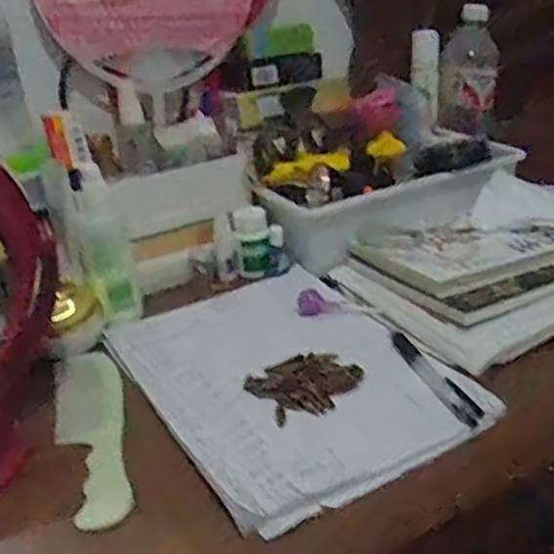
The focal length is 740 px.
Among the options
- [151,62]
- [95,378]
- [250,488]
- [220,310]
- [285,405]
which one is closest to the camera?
[250,488]

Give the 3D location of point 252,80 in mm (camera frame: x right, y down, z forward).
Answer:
(-27, -215, 806)

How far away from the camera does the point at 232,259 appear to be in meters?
0.752

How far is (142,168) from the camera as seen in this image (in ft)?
2.456

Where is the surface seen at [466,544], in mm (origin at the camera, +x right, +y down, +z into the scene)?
(167, 236, 650)

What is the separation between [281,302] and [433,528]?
0.798ft

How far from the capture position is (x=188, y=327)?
2.205 ft

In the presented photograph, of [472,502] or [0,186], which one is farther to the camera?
[472,502]

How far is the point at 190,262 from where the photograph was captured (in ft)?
2.460

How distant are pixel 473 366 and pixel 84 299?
34.1 cm

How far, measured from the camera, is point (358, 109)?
31.81 inches

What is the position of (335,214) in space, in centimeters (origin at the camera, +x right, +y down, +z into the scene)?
(5.8, -6.2, 72.3)

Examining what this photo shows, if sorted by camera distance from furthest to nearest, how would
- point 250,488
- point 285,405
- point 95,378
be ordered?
point 95,378
point 285,405
point 250,488

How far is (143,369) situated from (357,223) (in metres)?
0.254

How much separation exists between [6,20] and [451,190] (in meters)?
0.454

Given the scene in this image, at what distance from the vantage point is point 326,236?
0.733 meters

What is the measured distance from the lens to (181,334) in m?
0.662

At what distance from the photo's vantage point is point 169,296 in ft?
2.449

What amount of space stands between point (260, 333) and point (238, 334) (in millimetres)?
20

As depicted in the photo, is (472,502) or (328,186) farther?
(328,186)

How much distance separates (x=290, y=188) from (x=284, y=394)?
0.268m

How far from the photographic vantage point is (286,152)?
0.795 meters

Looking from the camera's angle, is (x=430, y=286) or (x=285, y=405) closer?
(x=285, y=405)
